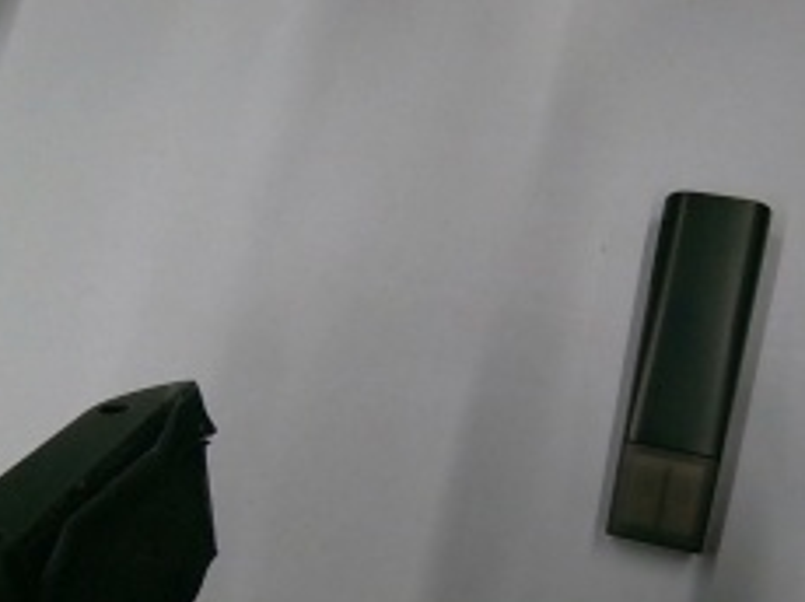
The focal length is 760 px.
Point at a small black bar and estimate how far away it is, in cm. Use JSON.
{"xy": [715, 229], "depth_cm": 13.1}
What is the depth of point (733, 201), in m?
0.131
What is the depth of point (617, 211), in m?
0.144
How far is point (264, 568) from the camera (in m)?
0.142
